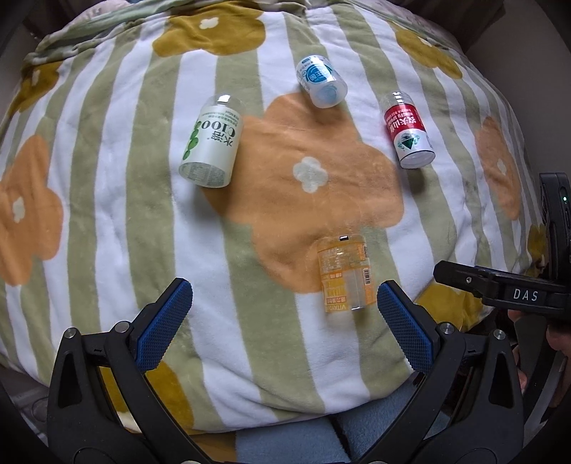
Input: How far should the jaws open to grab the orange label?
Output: 0.052 metres.
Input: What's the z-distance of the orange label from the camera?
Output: 0.212 metres.
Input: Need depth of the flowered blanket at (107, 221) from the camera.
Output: 0.236 metres.
